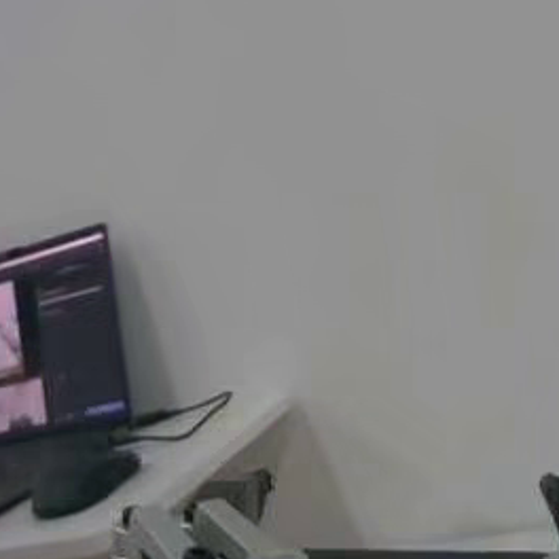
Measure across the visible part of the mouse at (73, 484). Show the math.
True span ≈ 9.7 cm
Edges: (33, 498), (140, 462)
Span in pixels = sqrt((140 - 33)^2 + (498 - 462)^2) = 113 px
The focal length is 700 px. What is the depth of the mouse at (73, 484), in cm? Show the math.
Depth = focal length * true span / span in pixels = 700 * 9.7 / 113 = 60.1 cm
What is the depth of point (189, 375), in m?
0.88
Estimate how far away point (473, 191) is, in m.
0.74
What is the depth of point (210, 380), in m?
0.87
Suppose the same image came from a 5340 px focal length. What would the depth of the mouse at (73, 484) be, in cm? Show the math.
Depth = focal length * true span / span in pixels = 5340 * 9.7 / 113 = 458.4 cm
